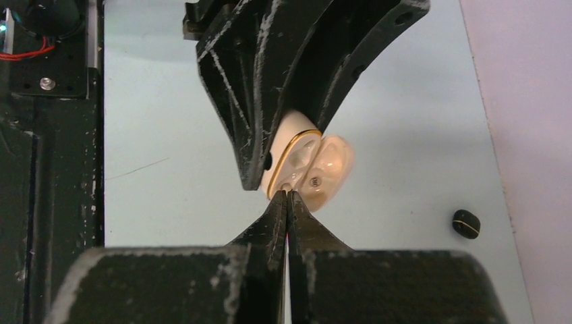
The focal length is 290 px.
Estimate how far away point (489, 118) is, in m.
0.622
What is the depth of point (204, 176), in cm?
38.7
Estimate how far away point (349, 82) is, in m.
0.151
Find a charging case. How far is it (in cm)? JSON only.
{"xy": [312, 158], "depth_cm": 15.8}
